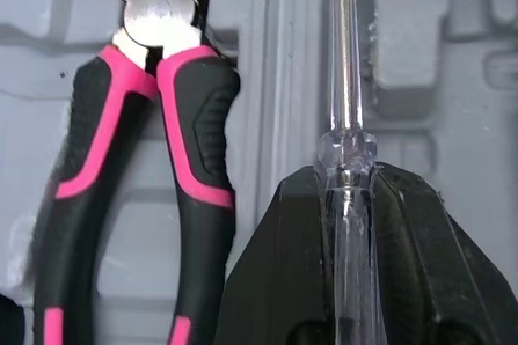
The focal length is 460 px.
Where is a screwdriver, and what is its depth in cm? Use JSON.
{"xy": [347, 151], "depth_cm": 9.9}
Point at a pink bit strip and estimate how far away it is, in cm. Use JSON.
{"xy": [128, 78], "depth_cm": 12.4}
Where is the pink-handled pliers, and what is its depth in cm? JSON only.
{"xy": [159, 52], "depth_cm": 13.0}
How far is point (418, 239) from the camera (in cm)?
7.0
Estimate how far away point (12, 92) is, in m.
0.143
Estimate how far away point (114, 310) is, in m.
0.124
